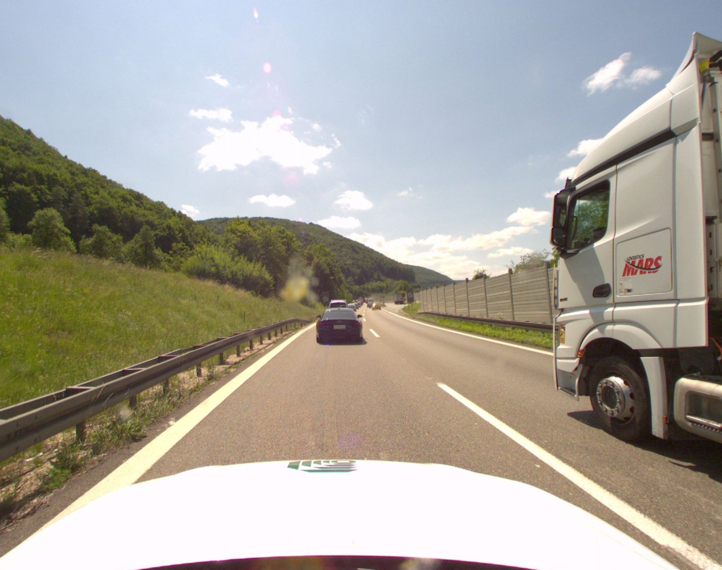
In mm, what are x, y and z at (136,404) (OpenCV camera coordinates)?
(-3387, 1775, 5866)

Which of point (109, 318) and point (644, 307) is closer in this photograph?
point (644, 307)

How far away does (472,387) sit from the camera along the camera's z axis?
783 cm

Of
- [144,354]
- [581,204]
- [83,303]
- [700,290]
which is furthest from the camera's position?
[83,303]

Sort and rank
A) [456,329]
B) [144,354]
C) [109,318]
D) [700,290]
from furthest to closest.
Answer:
1. [456,329]
2. [109,318]
3. [144,354]
4. [700,290]

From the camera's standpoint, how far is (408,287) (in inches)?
2633

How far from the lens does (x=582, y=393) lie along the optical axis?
5.60 meters

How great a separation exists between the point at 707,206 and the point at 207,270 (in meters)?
48.6

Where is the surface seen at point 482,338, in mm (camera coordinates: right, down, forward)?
(4974, 2274, 18377)

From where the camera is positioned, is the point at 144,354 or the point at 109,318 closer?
the point at 144,354

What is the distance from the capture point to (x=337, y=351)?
44.4ft

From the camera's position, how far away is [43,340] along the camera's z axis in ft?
30.7

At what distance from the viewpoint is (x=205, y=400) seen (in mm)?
6473

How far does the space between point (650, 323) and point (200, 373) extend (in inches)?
320

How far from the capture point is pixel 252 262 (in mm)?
63681

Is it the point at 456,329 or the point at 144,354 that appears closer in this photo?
the point at 144,354

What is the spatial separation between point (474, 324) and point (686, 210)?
20.0 metres

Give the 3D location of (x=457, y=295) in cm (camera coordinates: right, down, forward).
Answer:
(740, 92, 3436)

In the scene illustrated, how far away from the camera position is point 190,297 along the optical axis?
78.3 ft

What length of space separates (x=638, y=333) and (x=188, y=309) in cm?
1922

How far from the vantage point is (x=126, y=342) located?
37.6ft

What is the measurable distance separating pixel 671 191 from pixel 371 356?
9.04 meters

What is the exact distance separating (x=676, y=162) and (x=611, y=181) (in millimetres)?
1017
